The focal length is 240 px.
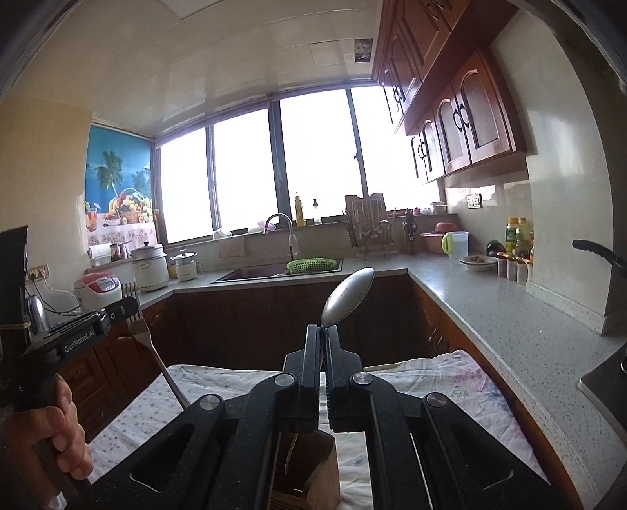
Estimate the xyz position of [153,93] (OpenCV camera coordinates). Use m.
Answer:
(-1.249, -1.326, 1.129)

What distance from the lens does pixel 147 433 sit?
11.53 inches

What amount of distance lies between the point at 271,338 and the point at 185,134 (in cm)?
204.9

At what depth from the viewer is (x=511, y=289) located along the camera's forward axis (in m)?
0.628

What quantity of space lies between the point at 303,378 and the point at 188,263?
174.4cm

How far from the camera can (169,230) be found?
2063 mm

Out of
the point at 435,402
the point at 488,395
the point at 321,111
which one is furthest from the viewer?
the point at 321,111

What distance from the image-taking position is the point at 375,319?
4.016 ft

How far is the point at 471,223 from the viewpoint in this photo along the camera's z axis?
1.342m

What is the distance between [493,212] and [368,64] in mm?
1391

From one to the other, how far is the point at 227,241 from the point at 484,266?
1.715 meters

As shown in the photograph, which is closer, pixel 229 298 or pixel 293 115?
pixel 229 298

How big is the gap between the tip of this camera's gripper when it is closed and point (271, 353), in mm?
1326

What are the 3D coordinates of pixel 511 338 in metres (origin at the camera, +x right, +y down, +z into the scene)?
(0.415, 0.149, 0.379)

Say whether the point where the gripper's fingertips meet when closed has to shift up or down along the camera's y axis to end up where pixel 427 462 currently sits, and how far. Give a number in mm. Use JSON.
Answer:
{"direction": "down", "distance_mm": 22}

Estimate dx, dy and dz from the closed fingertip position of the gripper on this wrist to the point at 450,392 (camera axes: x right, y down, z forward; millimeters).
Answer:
(241, 191, 226)

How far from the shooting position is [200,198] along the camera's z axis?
1.963 m

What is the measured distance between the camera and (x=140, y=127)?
5.004 ft

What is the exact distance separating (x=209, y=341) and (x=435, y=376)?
1366 millimetres

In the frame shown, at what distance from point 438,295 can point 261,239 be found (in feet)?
4.421

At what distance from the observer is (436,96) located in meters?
0.870

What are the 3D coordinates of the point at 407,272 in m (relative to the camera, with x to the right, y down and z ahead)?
(0.443, 0.017, 1.147)

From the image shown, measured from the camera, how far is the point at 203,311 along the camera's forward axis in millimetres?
1345

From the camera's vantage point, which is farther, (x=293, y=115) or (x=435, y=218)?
(x=293, y=115)

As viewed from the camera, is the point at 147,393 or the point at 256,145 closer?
the point at 147,393

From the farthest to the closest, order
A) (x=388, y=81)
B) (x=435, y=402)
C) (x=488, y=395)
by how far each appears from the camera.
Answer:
1. (x=388, y=81)
2. (x=488, y=395)
3. (x=435, y=402)

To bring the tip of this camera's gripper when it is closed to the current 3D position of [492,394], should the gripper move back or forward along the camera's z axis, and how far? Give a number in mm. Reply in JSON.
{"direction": "forward", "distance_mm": 180}
